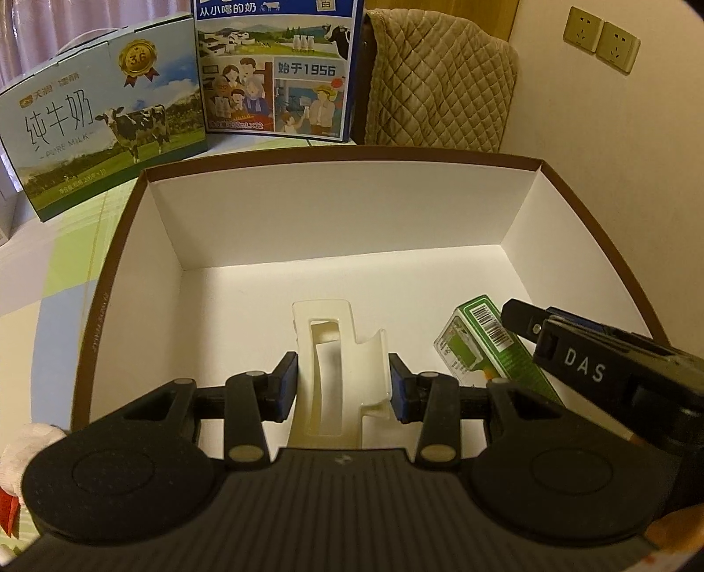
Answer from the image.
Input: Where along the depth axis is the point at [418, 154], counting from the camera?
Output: 0.24 meters
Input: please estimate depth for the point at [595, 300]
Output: 0.21 meters
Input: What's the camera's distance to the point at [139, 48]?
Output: 0.25 meters
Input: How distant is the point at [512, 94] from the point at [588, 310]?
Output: 0.66 meters
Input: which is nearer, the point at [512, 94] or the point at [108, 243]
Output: The point at [108, 243]
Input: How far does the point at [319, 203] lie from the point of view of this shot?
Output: 0.26 meters
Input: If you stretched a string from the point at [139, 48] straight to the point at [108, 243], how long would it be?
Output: 0.23 meters
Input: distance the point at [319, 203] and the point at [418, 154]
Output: 0.09 meters
